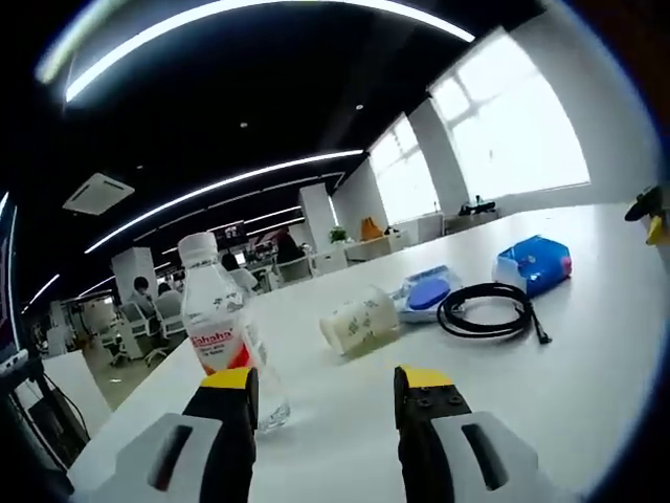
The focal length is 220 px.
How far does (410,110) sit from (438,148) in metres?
0.967

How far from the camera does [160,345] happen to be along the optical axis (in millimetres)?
2575

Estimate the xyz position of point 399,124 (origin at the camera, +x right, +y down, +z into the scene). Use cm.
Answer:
(130.7, -269.6, 347.5)

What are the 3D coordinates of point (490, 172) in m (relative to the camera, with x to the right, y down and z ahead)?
(2.045, -1.197, 2.122)

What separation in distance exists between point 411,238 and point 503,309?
352.5cm

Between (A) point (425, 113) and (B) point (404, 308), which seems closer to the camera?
(B) point (404, 308)

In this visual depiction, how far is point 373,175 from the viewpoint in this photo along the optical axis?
4.852m

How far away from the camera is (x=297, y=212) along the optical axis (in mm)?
5709

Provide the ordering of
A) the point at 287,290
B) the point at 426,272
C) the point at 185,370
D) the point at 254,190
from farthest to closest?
the point at 254,190 > the point at 287,290 > the point at 426,272 > the point at 185,370

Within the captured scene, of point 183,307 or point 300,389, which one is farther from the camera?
point 300,389

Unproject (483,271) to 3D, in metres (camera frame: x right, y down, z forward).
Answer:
(0.331, 0.013, 0.402)

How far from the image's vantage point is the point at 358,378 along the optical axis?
0.714 ft

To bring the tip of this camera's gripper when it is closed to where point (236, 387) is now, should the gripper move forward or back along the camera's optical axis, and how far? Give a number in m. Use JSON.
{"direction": "back", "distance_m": 0.043}

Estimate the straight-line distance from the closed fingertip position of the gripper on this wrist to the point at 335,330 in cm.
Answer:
13.9

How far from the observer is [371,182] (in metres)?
5.000

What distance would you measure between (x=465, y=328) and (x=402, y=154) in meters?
4.323

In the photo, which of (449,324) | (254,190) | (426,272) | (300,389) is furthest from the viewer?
(254,190)

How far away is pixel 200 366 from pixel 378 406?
0.341 meters

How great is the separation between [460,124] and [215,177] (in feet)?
14.762

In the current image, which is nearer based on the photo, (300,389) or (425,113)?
(300,389)

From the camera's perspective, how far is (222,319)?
0.138 metres

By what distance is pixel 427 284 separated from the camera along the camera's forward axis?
0.402 m

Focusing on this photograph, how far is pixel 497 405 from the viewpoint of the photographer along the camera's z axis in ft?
0.356

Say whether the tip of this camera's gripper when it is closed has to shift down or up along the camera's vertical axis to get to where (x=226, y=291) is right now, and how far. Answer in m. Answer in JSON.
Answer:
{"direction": "up", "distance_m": 0.032}

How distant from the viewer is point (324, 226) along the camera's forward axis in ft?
18.588

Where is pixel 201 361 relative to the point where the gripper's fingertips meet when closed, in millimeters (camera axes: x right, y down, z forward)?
(-95, 21, 13)

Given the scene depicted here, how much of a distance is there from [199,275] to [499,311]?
1.112ft
